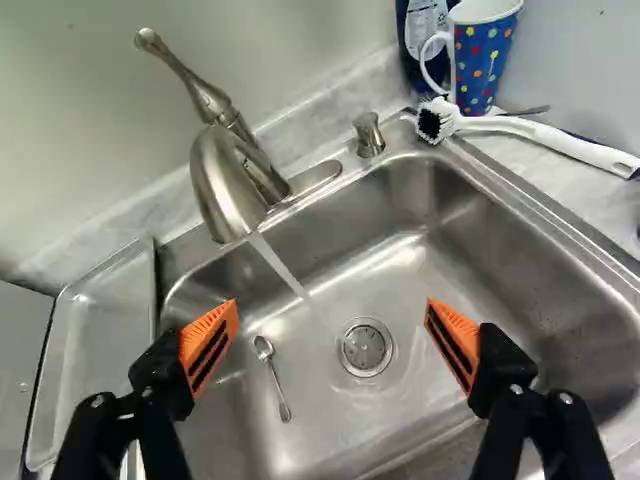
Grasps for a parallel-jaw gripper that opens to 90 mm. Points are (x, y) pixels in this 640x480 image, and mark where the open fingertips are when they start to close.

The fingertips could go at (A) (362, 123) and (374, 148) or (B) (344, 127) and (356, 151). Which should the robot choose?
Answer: A

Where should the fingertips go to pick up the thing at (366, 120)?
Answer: [[350, 141], [386, 130]]

